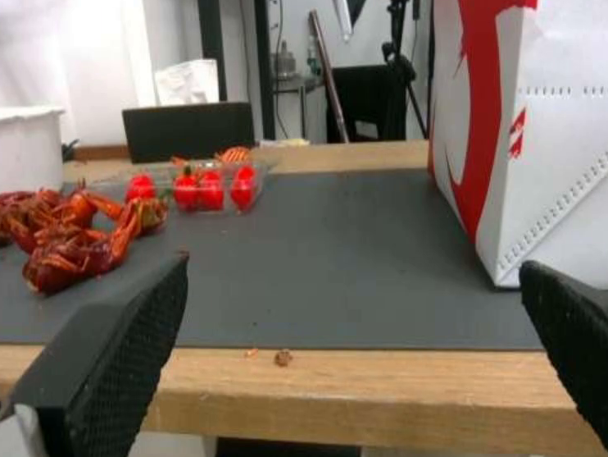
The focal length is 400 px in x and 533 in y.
[request] Of the surface at (x=190, y=381) and the surface at (x=190, y=121), which one is farther from the camera?
[reply] The surface at (x=190, y=121) is deeper.
[request] How much more depth does the surface at (x=459, y=69) have than the surface at (x=237, y=367)?
[reply] My estimate is 10.7 cm.
[request] How far into the scene is the surface at (x=261, y=341), counting from the camera?
[reply] About 24.8 cm.
[request] Check whether the surface at (x=484, y=124) lies at a greater depth than the surface at (x=179, y=51).
[reply] nope
[request] distance between the surface at (x=237, y=367) and the surface at (x=261, y=341)?
[reply] My estimate is 2.3 cm.
[request] Give an estimate of the distance between the surface at (x=459, y=69) and the surface at (x=190, y=381).
[reply] Best guess: 27.9 cm.
